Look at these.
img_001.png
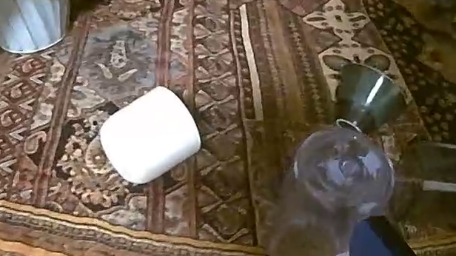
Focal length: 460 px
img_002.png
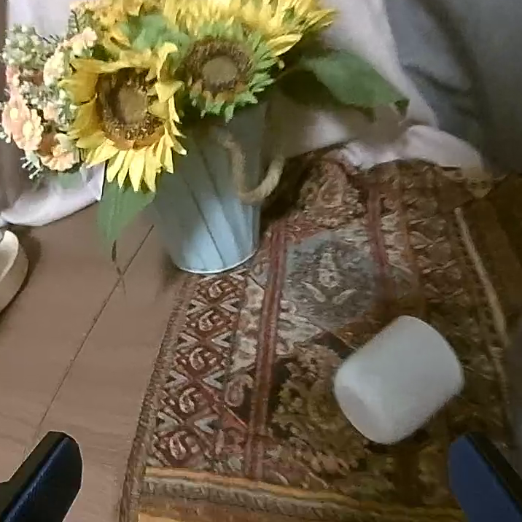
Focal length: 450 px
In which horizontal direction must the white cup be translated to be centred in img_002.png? left
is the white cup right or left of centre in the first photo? left
